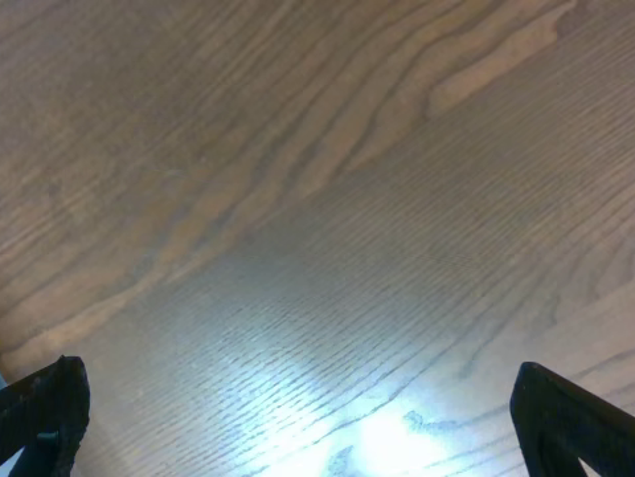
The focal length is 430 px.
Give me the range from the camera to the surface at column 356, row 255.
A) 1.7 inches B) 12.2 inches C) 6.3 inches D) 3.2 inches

B

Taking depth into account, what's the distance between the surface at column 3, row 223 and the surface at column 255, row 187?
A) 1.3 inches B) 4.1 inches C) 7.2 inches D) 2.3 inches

C

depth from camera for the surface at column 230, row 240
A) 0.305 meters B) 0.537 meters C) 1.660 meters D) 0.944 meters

A

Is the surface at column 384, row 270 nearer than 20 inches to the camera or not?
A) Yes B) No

A

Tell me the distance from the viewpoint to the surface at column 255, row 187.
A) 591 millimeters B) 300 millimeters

B

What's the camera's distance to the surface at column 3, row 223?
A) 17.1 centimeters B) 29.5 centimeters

B

